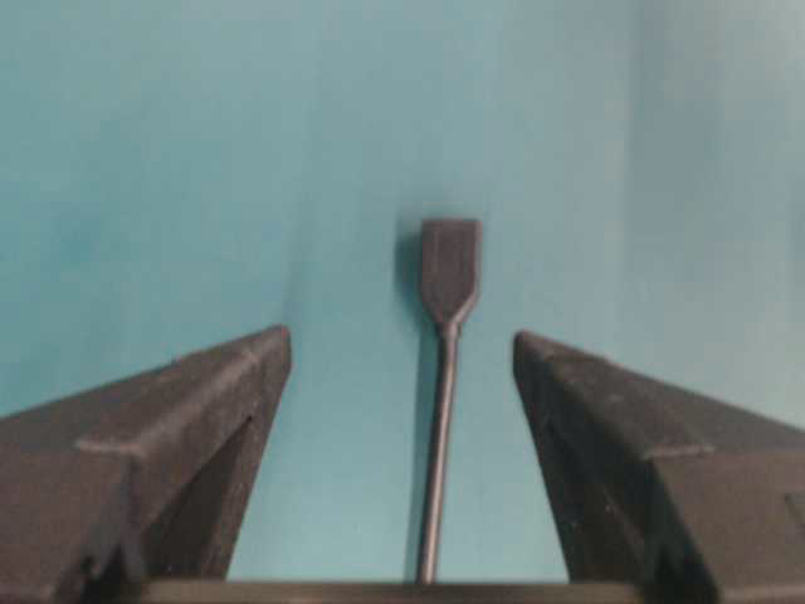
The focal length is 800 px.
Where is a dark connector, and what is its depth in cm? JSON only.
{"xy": [449, 267], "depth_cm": 23.6}
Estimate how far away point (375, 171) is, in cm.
25.1
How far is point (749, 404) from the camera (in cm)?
24.6
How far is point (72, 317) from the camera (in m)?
0.239
